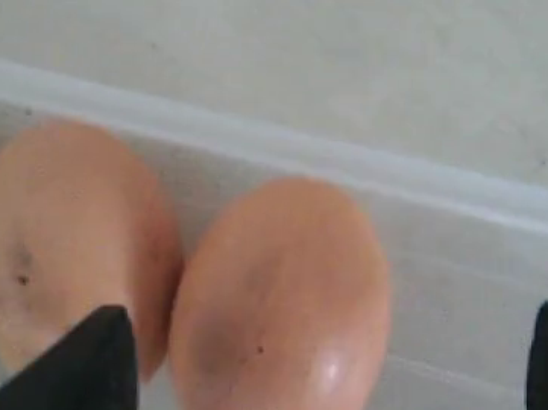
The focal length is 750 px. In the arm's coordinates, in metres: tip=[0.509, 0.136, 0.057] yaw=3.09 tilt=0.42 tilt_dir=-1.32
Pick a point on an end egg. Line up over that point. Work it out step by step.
End egg: at (281, 327)
Going straight down, the gripper lands at: (337, 346)
Error right in the image ≈ -0.010 m
Error up in the image ≈ 0.002 m
Image right, in the arm's axes = (cos(yaw), sin(yaw)) = (cos(3.09), sin(3.09)) = (-0.999, 0.052)
Image up, in the arm's axes = (-sin(yaw), cos(yaw)) = (-0.052, -0.999)
Move = error right · image right + error up · image up = -0.010 · (-0.999, 0.052) + 0.002 · (-0.052, -0.999) = (0.010, -0.003) m
Goal = tip + move = (0.509, 0.136) + (0.010, -0.003) = (0.519, 0.133) m
Length of the move = √(0.010² + (-0.003)²) = 0.010 m
Lined up before moving (within 0.02 m)? 0.010 < 0.02, so yes
